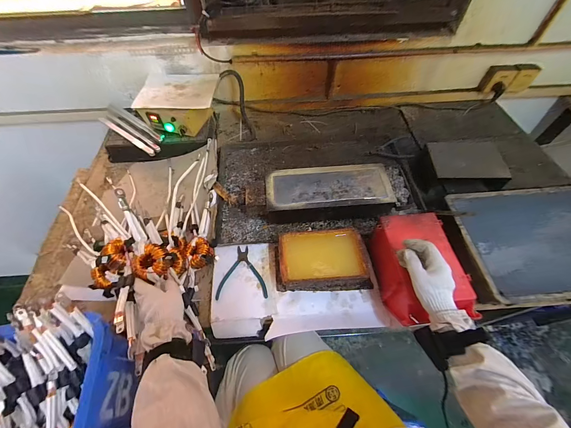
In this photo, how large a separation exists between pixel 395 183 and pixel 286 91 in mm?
624

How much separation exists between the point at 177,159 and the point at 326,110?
24.40 inches

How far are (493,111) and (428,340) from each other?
1113mm

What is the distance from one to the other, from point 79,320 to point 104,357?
8.4 cm

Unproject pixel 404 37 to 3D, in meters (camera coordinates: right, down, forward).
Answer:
(0.414, -0.615, 0.897)

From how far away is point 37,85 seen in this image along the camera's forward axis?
982 millimetres

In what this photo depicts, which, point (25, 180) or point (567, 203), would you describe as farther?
point (25, 180)

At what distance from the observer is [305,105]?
108.2 centimetres

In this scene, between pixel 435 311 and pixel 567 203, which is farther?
pixel 567 203

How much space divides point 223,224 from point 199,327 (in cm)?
27.3

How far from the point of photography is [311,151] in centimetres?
88.7

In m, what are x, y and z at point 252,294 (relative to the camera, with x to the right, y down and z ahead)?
(-0.081, 0.196, 0.630)

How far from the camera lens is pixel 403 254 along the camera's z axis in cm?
50.9

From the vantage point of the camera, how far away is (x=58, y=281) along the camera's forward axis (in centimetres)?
68.1

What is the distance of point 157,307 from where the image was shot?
489 millimetres

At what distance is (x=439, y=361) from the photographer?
17.91 inches

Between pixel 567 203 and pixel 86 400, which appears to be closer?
pixel 86 400

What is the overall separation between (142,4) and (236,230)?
0.82 metres

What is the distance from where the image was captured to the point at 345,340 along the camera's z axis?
1.32m

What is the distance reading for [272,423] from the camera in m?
0.51

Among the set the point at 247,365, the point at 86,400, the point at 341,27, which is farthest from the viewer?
the point at 341,27

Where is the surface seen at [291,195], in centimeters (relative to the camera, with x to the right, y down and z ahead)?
(1.5, -4.9, 69.3)

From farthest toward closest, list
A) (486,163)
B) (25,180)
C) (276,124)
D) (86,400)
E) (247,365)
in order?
1. (25,180)
2. (276,124)
3. (486,163)
4. (247,365)
5. (86,400)
